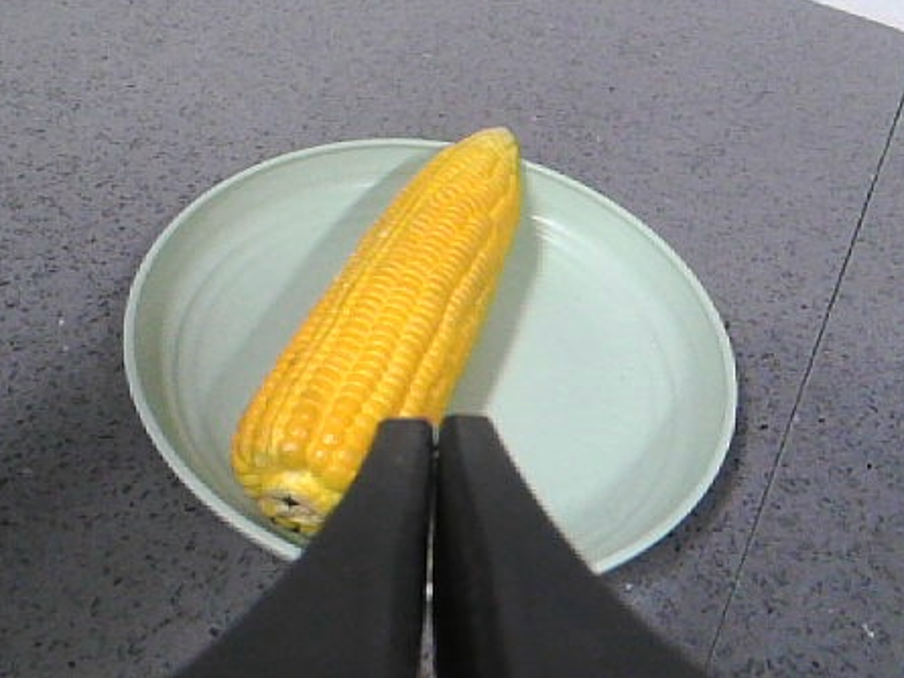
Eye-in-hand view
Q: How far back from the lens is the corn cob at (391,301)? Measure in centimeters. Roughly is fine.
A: Somewhere near 29 centimeters.
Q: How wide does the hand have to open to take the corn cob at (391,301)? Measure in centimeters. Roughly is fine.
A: About 5 centimeters, judging by the image.
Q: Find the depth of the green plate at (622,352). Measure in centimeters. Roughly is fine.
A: 33 centimeters or so.
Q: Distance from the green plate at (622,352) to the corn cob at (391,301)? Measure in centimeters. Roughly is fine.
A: 8 centimeters
